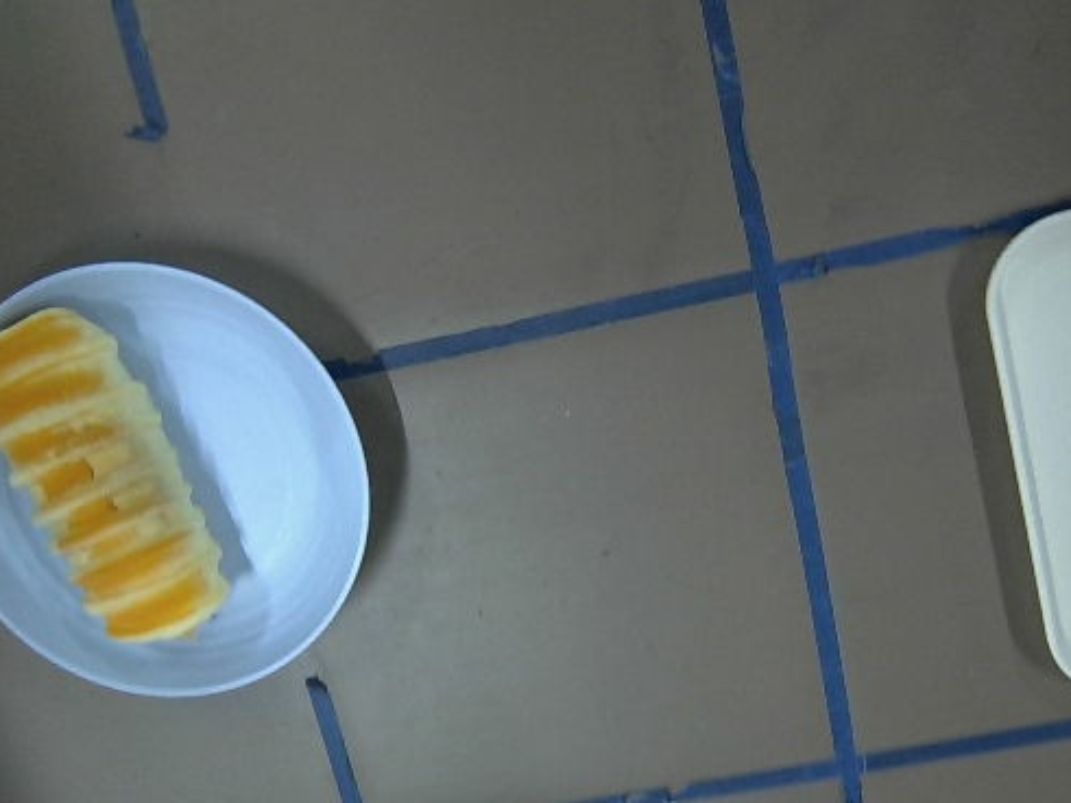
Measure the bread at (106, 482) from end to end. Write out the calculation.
Real size ≈ 15.1 cm
Endpoints: (13, 326), (194, 630)
Size in pixels = sqrt((194 - 13)^2 + (630 - 326)^2) = 354 px
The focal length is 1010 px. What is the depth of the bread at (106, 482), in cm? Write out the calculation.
Distance from the camera = focal length * real size / size in pixels = 1010 * 15.1 / 354 = 43.1 cm
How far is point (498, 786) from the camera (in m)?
0.505
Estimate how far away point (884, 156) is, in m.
0.425
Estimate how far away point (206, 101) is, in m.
0.437
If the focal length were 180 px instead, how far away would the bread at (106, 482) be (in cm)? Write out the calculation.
Distance from the camera = focal length * real size / size in pixels = 180 * 15.1 / 354 = 7.7 cm
